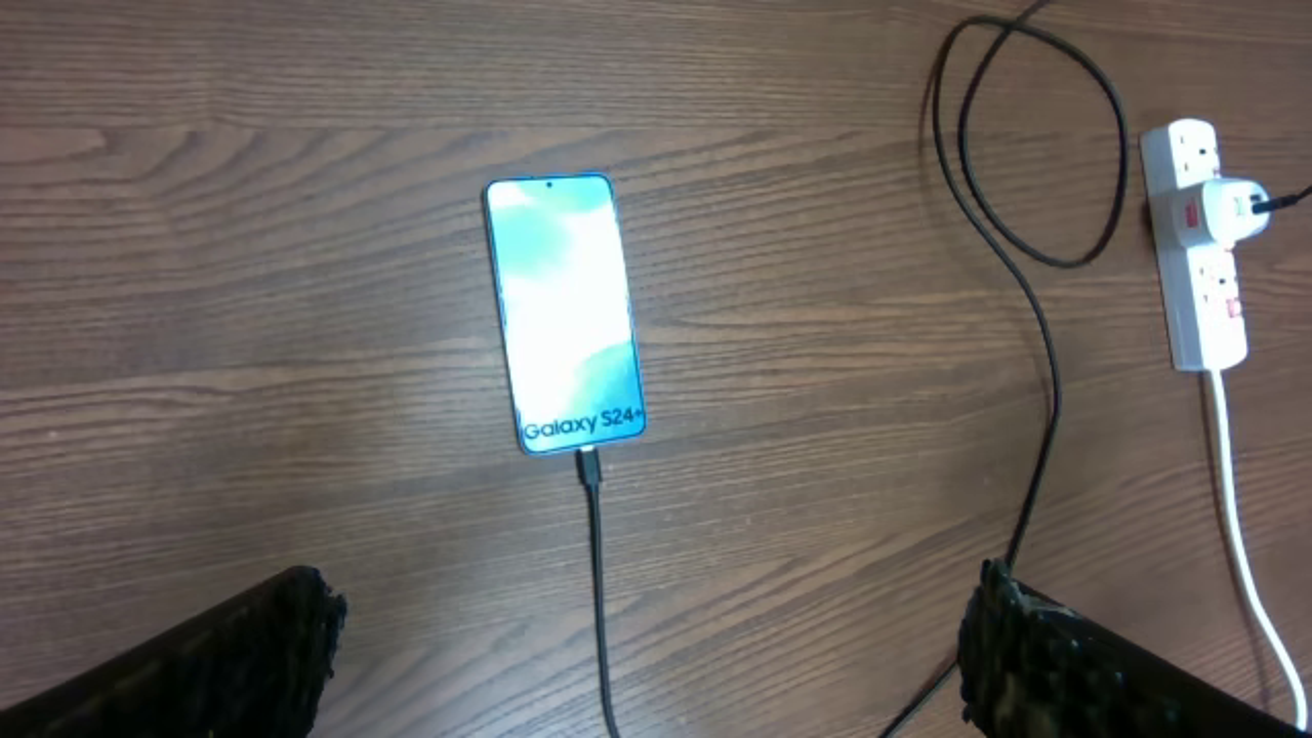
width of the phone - 7.5 centimeters
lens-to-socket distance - 53.6 centimeters
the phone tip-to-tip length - 15.6 centimeters
